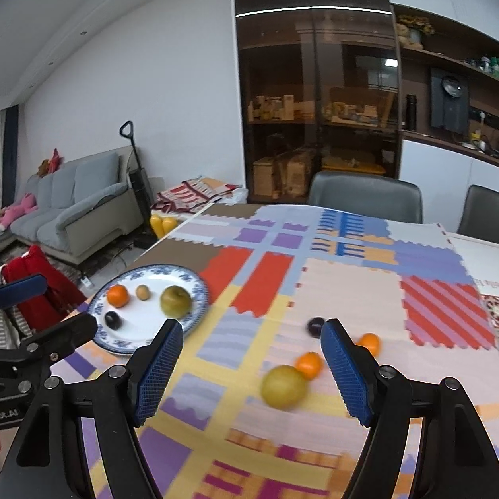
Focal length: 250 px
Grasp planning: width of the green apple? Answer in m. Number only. 0.047
